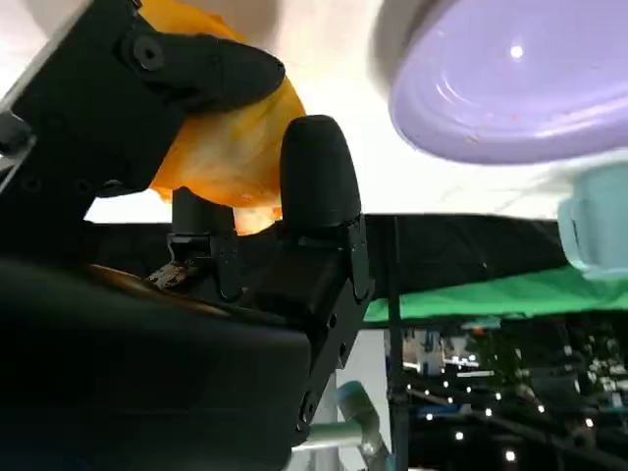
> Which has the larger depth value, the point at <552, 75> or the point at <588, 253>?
The point at <588, 253>
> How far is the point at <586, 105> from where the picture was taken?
Approximately 22.5 cm
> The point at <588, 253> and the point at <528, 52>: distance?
Approximately 22.5 cm
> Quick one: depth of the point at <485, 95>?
Approximately 21.2 cm
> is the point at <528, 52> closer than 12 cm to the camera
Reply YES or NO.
NO
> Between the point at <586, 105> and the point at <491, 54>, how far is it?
Approximately 8.8 cm
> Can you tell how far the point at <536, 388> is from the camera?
Approximately 188.4 cm
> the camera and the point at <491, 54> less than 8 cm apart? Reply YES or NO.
NO
